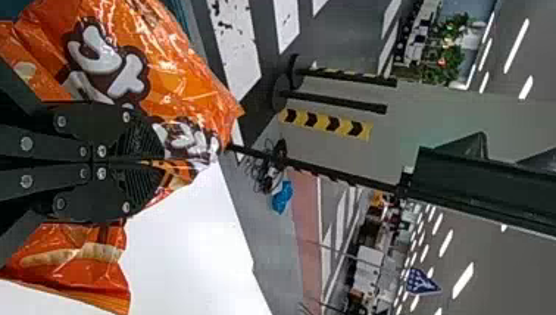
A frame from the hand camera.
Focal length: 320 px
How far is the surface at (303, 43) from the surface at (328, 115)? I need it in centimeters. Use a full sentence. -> The real-world distance between the surface at (303, 43) and the surface at (328, 115) is approximately 78.9 centimeters.
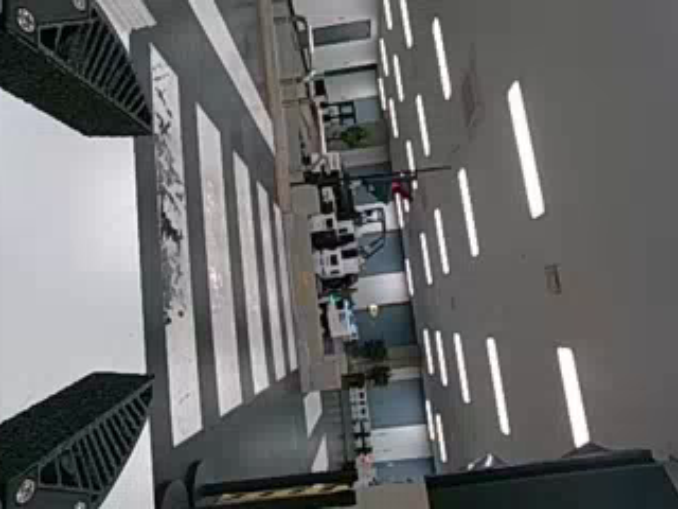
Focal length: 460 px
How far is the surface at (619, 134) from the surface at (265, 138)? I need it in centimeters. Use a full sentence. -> The real-world distance between the surface at (619, 134) and the surface at (265, 138) is approximately 439.5 centimeters.
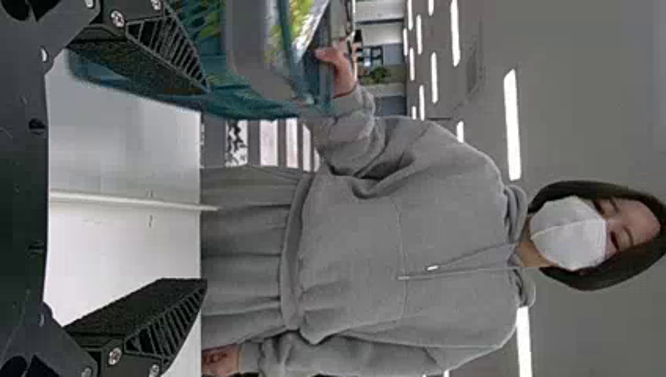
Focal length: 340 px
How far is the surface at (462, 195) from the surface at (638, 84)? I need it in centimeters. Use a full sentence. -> The real-world distance between the surface at (462, 195) and the surface at (638, 84) is approximately 230.4 centimeters.
